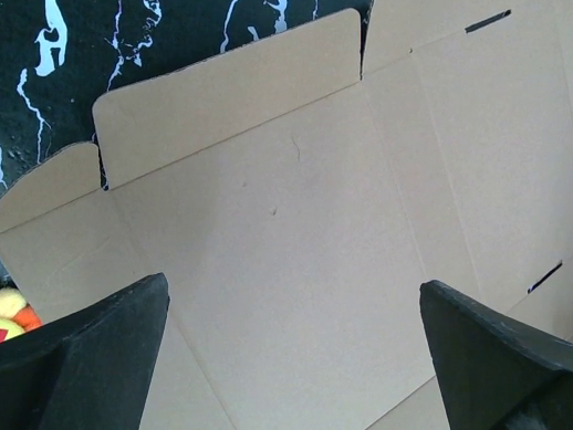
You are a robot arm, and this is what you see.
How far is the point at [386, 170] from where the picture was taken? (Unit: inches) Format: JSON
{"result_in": 12.8}
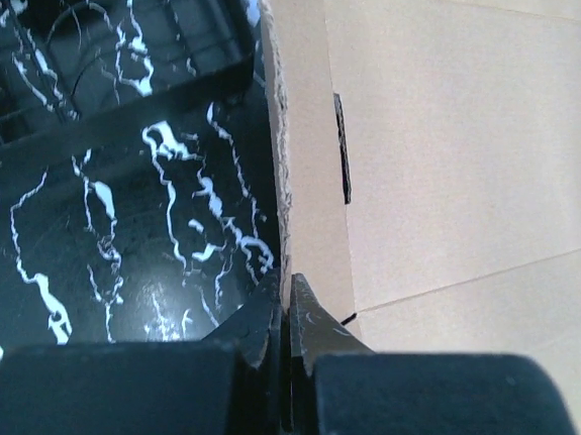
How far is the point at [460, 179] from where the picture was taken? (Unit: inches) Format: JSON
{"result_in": 10.2}
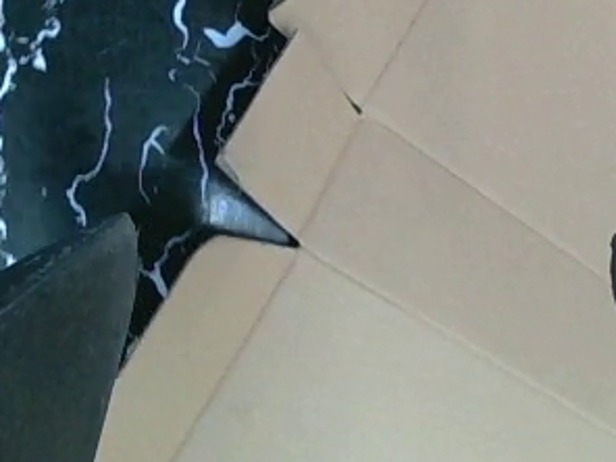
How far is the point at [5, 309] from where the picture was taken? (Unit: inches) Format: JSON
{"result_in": 4.0}
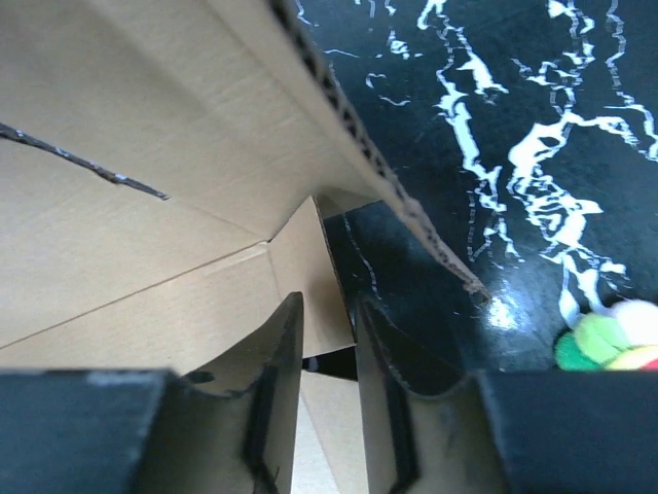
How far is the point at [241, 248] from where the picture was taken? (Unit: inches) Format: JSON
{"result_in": 7.9}
